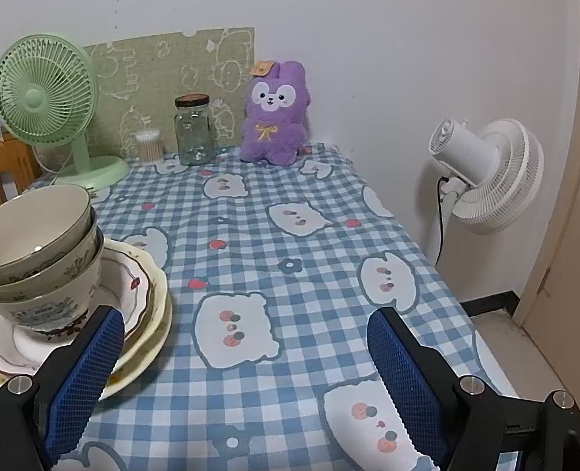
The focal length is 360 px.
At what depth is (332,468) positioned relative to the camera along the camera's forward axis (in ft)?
0.705

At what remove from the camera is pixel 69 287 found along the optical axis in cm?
22.0

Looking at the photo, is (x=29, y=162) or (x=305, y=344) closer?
(x=305, y=344)

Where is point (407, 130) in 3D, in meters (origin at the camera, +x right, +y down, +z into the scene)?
(0.307, -0.263, 0.852)

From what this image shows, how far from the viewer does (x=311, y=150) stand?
0.783m

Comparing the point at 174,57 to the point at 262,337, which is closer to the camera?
the point at 262,337

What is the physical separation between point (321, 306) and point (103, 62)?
688 mm

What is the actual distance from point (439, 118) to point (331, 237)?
0.592m

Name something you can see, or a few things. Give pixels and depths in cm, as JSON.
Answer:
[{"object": "bowls", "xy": [33, 257], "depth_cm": 19.0}]

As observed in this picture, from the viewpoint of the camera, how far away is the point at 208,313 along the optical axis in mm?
351

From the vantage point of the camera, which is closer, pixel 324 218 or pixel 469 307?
pixel 324 218

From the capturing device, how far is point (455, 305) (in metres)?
0.360

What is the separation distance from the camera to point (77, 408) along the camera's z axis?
2.79 inches

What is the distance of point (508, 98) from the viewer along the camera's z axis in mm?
849

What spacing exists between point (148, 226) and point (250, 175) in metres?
0.229

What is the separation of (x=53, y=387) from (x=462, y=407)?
3.80 inches

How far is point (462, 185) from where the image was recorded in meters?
0.761

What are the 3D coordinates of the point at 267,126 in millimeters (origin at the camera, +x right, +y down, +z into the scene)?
(-41, -214, 676)
